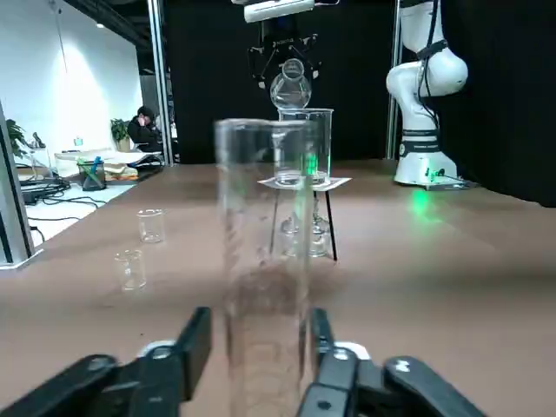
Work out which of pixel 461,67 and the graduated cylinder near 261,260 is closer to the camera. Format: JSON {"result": "graduated cylinder near 261,260"}
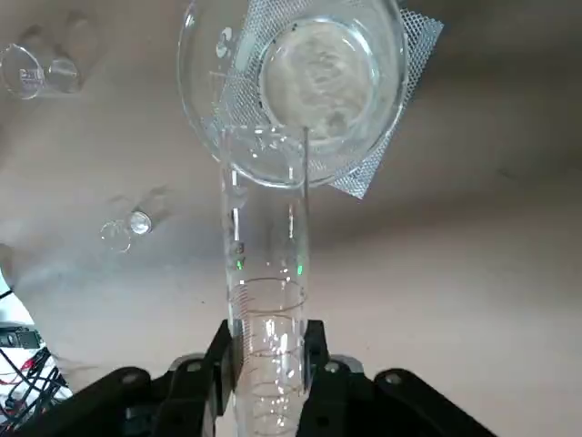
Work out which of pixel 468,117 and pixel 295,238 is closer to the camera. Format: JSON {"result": "pixel 295,238"}
